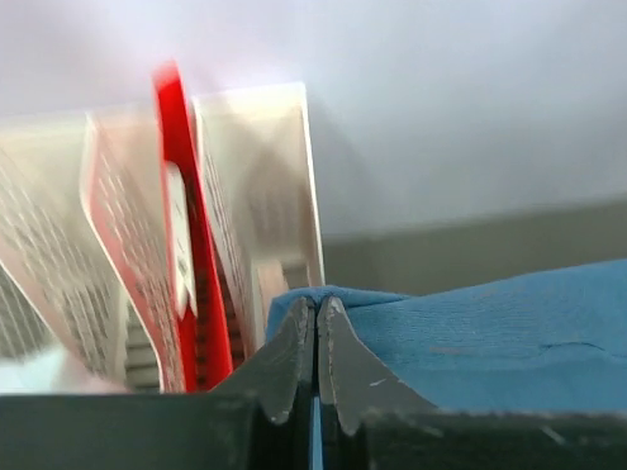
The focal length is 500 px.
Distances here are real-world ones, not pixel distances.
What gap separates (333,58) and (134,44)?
145 millimetres

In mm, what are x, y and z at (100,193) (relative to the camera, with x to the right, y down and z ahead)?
(-165, -32, 382)

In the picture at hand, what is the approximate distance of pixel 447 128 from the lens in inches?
18.67

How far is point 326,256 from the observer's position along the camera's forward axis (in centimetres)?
62.1

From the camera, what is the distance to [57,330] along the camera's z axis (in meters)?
0.424

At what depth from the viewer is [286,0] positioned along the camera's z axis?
13.19 inches

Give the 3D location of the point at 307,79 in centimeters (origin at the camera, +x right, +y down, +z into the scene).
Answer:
(-0.5, -12.4, 39.7)

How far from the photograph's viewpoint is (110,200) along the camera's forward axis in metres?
0.397

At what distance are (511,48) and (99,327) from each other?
1.527 feet

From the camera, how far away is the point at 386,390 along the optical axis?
8.1 cm

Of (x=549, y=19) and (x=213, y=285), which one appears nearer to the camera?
(x=213, y=285)

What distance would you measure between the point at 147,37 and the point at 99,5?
0.035 meters

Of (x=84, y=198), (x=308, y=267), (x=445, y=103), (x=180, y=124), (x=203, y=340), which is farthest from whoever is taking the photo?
(x=308, y=267)

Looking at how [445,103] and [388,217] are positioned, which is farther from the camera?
[388,217]

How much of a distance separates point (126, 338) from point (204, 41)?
33.4 centimetres

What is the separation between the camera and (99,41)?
340 mm

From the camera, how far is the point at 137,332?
21.23 inches

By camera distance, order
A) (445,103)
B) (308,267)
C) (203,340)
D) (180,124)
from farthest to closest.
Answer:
(308,267), (445,103), (180,124), (203,340)

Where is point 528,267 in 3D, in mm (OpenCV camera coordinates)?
(263, 40, 602)

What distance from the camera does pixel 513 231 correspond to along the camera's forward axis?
0.627 metres

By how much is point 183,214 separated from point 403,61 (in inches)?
8.68

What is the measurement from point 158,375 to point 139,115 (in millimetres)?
260

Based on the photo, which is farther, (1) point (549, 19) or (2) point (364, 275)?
(2) point (364, 275)
